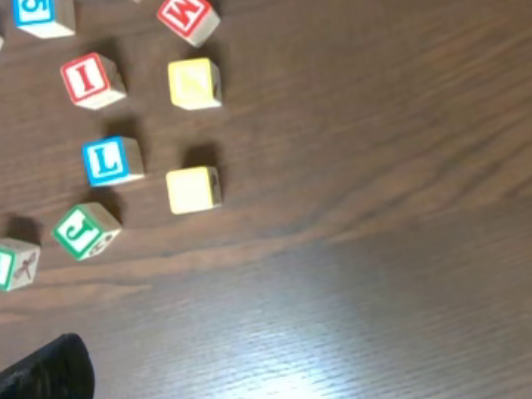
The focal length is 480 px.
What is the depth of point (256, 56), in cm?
37.4
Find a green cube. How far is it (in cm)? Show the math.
Pixel: (89, 228)
Opposite edges: (66, 250), (105, 211)
Size in pixels = √((105 - 66)² + (250 - 211)²) = 55 px
Physical size ≈ 3.8 cm
Distance = focal length · physical size / size in pixels = 480 · 3.8 / 55 = 33.2 cm
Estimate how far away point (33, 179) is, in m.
0.382
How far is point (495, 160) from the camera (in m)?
0.368
